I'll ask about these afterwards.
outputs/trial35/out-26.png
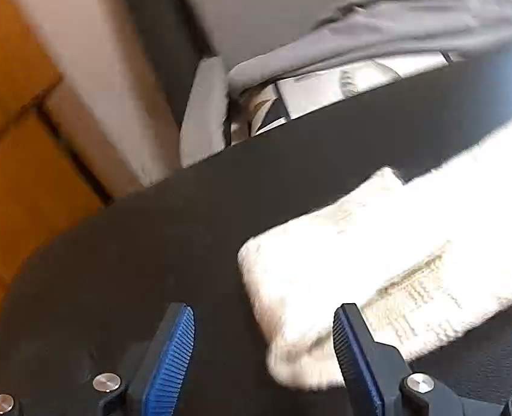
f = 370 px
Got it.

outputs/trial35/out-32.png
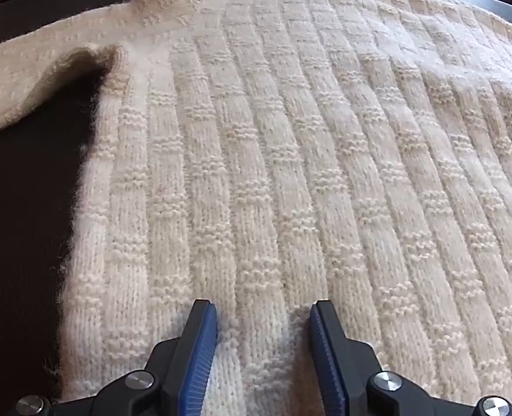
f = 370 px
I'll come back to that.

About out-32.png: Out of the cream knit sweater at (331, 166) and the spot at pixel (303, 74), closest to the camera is the cream knit sweater at (331, 166).
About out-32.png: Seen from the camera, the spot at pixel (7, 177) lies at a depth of 16.6cm.
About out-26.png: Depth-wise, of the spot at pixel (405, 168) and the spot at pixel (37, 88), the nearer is the spot at pixel (405, 168).
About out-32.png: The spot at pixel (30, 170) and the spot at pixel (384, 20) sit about 26.4cm from each other.
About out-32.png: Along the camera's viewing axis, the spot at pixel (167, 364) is 8.5cm out.
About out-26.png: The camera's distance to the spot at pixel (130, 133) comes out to 131.9cm.
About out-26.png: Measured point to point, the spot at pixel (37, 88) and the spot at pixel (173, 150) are 56.8cm apart.
